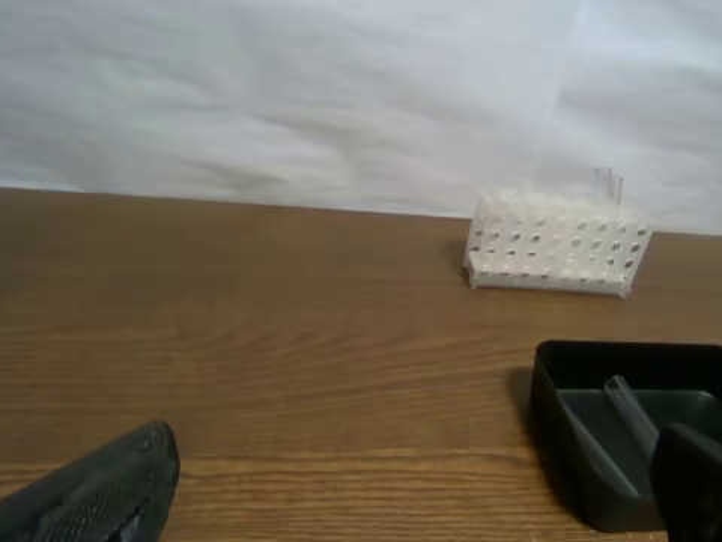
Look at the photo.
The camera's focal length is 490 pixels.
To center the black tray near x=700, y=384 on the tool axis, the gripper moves 22.1 cm right and 18.5 cm down.
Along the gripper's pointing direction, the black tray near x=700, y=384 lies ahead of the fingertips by 25.7 cm.
